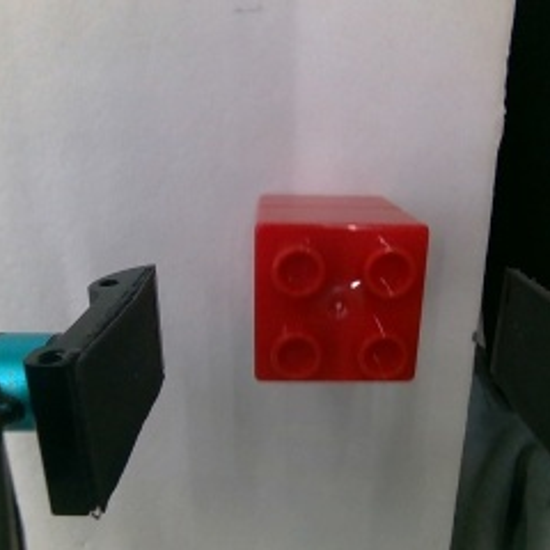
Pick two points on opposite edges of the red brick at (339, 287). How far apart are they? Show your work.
Physical size ≈ 3.0 cm
Edge pixels: (255, 287), (422, 287)
Size in the image = 422 - 255 = 167 px
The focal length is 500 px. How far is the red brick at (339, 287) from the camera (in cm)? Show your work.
Depth = focal length · physical size / size in the image = 500 · 3.0 / 167 = 9.0 cm
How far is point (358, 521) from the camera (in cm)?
14.6
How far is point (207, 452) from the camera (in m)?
0.14
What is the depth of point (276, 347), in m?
0.09
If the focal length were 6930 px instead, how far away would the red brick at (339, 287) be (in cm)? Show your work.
Depth = focal length · physical size / size in the image = 6930 · 3.0 / 167 = 124.5 cm
